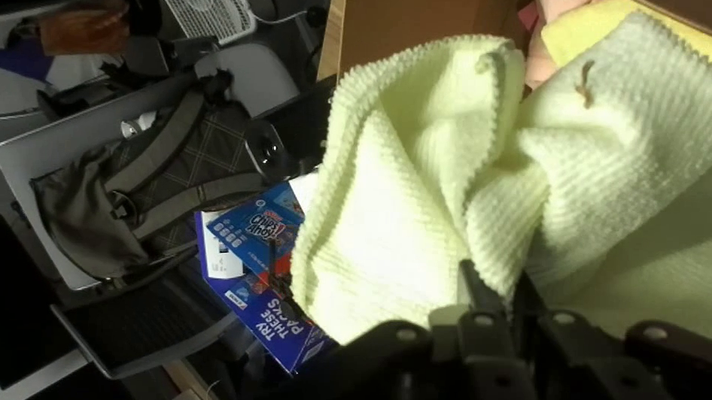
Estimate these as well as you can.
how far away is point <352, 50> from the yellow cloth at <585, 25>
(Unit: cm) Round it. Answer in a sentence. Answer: A straight line from the yellow cloth at <585, 25> to point <352, 50> would be 20 cm long.
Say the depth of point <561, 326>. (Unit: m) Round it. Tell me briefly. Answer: In camera coordinates, point <561, 326> has a depth of 0.12 m.
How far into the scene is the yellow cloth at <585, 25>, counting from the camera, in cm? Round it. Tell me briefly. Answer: The depth of the yellow cloth at <585, 25> is 46 cm.
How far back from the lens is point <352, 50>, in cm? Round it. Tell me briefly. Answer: Point <352, 50> lies at roughly 44 cm from the camera.
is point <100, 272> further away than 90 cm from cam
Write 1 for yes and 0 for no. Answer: 1
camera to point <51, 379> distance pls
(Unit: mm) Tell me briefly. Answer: In camera coordinates, point <51, 379> has a depth of 2432 mm.
